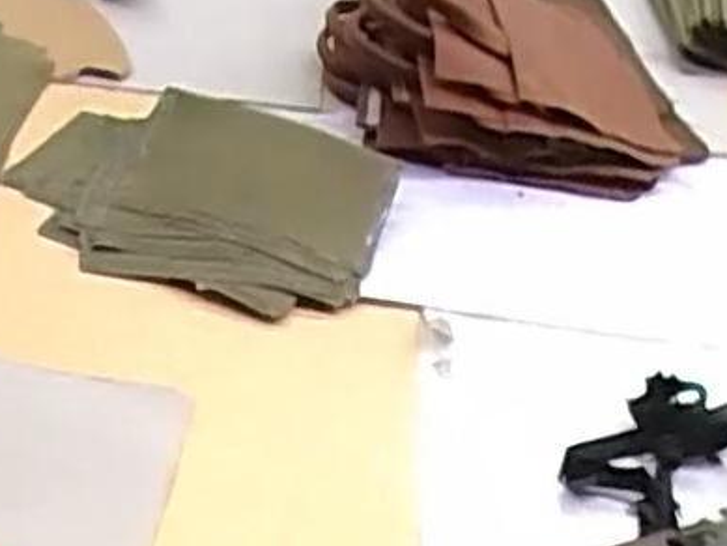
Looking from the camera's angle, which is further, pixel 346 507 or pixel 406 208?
pixel 406 208

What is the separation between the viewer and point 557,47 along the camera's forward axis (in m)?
0.962

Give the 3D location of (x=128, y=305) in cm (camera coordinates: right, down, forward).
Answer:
(-15.9, 2.2, 73.4)

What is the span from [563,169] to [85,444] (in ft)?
1.425

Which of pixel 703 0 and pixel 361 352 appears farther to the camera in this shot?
pixel 703 0

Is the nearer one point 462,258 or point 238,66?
point 462,258

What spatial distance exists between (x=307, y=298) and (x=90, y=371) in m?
0.158

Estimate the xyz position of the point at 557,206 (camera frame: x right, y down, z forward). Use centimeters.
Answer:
(15.0, -5.1, 89.7)

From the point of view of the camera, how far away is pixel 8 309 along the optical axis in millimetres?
724

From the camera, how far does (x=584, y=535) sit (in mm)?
617

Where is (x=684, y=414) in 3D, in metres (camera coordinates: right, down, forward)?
(0.185, 0.083, 0.668)

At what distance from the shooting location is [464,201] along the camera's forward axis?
0.888 metres

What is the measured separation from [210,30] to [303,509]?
2.248ft

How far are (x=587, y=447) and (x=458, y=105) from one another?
316 mm

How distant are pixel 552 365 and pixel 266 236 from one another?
219 millimetres

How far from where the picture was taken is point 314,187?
806mm

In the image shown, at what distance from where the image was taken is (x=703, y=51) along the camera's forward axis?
3.472ft

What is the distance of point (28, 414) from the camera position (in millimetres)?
666

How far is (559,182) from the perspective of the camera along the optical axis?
0.893 meters

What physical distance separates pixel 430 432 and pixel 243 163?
255mm

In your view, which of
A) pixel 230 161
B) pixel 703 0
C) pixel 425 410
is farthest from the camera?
pixel 703 0

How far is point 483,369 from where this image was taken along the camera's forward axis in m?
0.715

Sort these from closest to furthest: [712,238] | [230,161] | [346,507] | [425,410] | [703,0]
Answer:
[346,507]
[425,410]
[230,161]
[712,238]
[703,0]
